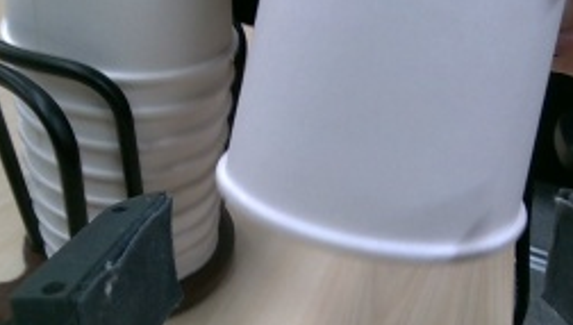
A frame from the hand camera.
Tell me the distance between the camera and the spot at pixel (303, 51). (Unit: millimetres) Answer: About 101 mm.
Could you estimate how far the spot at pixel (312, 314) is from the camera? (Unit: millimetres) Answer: About 255 mm.
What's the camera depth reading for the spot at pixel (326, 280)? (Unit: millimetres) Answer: About 275 mm.
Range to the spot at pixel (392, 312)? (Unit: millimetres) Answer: About 264 mm.
